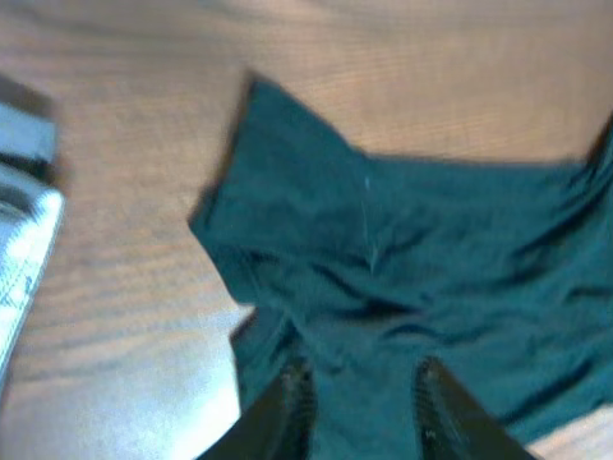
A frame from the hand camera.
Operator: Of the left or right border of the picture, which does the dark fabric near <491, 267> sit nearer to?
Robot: right
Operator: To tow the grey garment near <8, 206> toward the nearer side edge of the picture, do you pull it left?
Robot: yes
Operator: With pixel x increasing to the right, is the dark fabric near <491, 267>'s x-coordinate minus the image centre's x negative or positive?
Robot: positive
